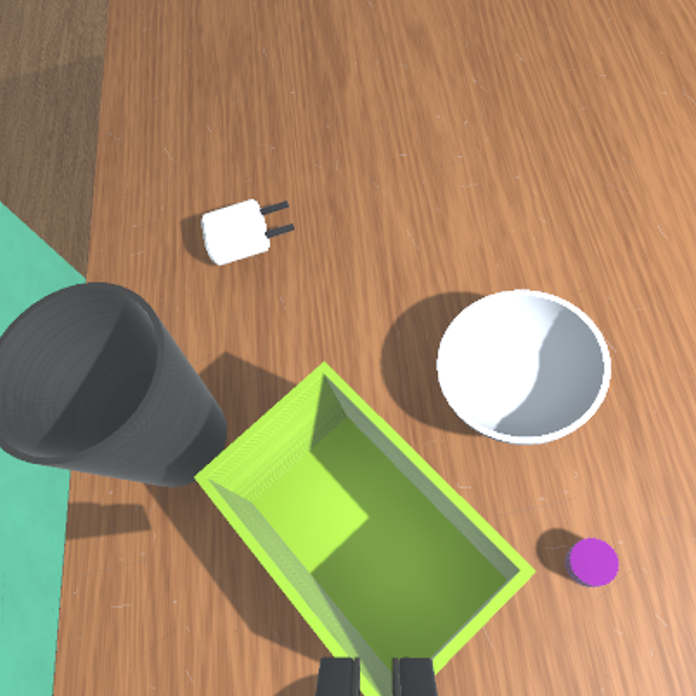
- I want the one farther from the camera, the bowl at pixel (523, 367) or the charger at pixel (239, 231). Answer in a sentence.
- The farther one is the charger.
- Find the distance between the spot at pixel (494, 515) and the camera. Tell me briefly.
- 27.8 cm, roughly.
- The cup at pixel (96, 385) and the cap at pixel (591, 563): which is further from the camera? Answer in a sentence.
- That's the cup.
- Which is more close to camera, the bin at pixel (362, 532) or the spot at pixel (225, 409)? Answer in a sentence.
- The bin at pixel (362, 532) is nearer.
